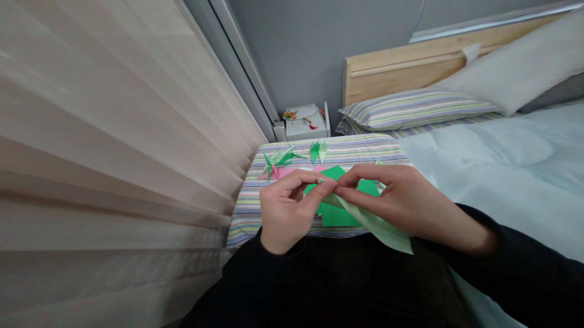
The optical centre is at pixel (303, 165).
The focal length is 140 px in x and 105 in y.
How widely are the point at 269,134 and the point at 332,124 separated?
2.662 ft

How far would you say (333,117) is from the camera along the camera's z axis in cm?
136.9

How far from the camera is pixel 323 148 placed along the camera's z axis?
49.1cm

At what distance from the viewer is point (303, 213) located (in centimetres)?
14.9

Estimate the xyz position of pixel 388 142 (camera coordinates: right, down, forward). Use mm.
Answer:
(288, -105, 489)

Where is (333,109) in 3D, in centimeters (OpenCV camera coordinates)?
(26.3, -64.7, 125.5)

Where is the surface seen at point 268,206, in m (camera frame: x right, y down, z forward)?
(-0.036, 0.057, 0.154)

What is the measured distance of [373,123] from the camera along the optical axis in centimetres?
73.4

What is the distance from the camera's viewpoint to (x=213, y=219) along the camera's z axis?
0.333 meters

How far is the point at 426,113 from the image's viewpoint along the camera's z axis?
0.758m

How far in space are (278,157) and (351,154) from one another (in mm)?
242

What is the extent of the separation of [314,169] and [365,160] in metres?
0.163

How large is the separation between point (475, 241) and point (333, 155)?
401 millimetres

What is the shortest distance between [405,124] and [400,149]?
1.490 ft

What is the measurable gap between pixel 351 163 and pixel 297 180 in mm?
333

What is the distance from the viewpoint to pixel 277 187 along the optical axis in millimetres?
156

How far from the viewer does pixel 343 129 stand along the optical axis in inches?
49.41

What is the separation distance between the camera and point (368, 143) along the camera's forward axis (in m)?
0.503
